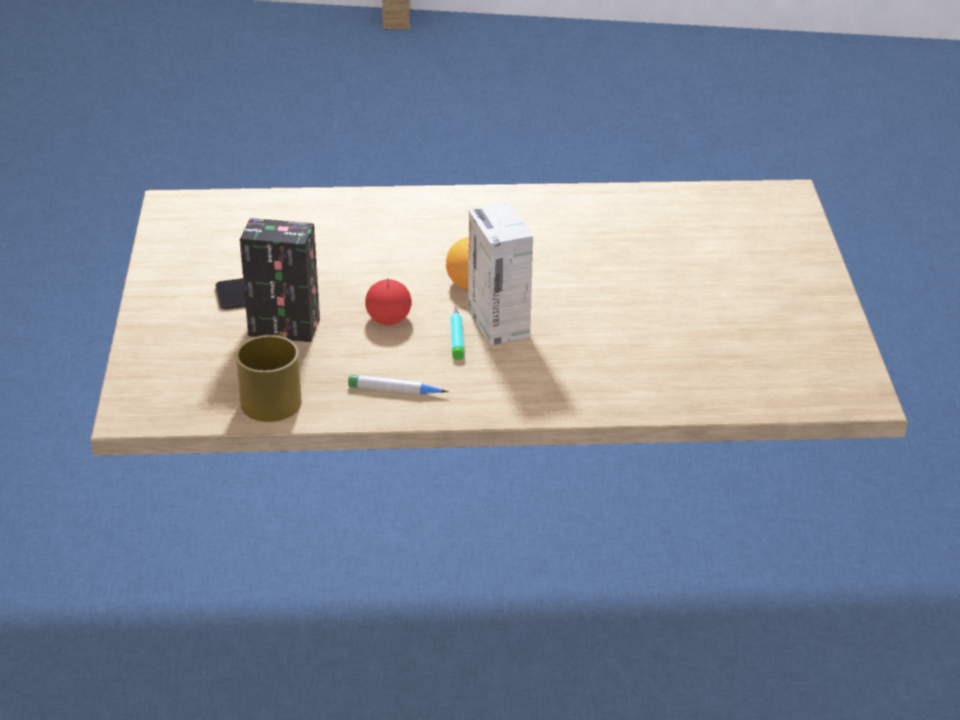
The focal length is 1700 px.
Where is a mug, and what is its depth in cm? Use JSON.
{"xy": [269, 378], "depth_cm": 219.9}
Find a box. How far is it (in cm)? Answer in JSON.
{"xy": [500, 273], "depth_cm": 231.6}
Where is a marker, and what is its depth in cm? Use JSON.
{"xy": [457, 335], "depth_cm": 237.3}
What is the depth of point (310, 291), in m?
2.349
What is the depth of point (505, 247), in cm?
229.4
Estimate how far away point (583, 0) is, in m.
4.975
